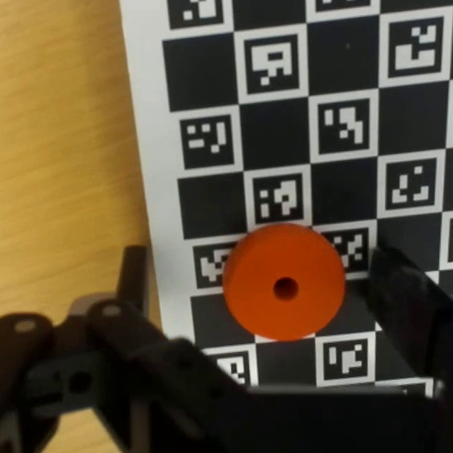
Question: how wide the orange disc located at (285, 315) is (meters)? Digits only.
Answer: 0.04

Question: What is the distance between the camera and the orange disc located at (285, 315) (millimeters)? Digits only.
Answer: 159

